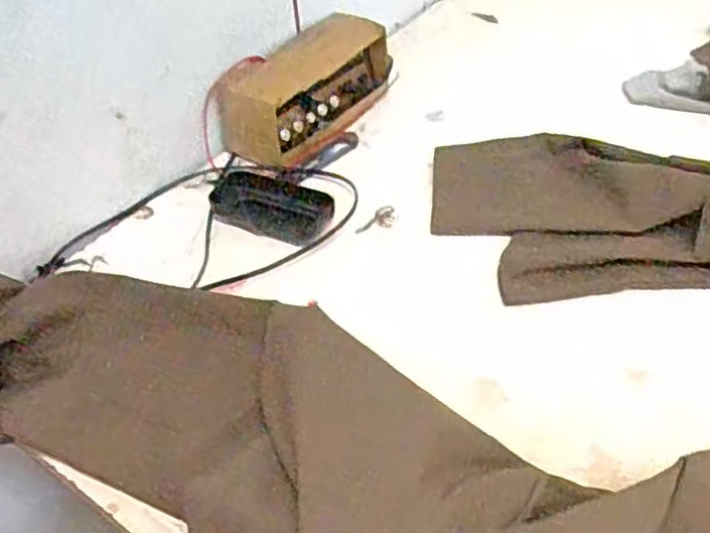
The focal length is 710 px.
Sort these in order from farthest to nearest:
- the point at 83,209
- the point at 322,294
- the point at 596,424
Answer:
the point at 83,209 > the point at 322,294 > the point at 596,424

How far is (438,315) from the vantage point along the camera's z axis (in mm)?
535

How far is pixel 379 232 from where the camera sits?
1.975ft

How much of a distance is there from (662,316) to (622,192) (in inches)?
4.52

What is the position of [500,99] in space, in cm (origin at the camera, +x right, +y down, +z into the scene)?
(15.0, -17.2, 73.3)

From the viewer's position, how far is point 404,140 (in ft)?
2.257

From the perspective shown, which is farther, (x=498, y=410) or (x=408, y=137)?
(x=408, y=137)

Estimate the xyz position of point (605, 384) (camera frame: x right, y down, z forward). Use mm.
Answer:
(169, 80, 479)

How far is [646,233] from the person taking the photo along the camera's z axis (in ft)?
1.804

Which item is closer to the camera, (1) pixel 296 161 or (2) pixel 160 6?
(2) pixel 160 6

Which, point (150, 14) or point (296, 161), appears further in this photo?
point (296, 161)

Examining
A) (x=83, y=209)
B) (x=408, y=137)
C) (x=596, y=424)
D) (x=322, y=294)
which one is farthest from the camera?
(x=408, y=137)

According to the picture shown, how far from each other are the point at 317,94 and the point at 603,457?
422 millimetres

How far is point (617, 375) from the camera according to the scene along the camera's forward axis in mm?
484

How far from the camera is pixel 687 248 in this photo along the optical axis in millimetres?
537

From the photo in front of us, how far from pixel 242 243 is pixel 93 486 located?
22.9 centimetres

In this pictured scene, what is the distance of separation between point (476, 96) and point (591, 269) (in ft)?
0.887

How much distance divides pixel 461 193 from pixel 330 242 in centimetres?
12.1

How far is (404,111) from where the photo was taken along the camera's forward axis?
28.44 inches

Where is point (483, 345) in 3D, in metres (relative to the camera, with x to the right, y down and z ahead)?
(0.093, 0.056, 0.511)

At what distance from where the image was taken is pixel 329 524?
0.371 metres

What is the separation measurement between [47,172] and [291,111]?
22.0cm

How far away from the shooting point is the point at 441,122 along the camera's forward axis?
2.327 feet
